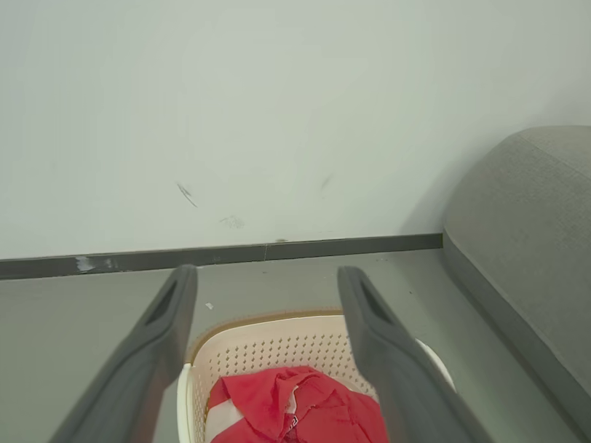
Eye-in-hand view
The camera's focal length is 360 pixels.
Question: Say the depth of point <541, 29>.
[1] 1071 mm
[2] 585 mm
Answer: 2

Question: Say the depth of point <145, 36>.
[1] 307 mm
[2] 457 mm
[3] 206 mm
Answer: 2

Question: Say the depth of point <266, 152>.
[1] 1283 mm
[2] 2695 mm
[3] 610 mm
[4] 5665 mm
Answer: 3

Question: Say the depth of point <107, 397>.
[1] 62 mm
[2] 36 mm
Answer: 1

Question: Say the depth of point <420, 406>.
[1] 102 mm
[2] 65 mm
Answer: 2

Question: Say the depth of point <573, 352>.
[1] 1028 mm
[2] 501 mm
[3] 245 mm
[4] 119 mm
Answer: 2

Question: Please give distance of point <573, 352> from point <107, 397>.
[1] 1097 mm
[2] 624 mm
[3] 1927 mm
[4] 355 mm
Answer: 2

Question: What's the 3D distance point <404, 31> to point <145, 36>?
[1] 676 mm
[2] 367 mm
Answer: 2

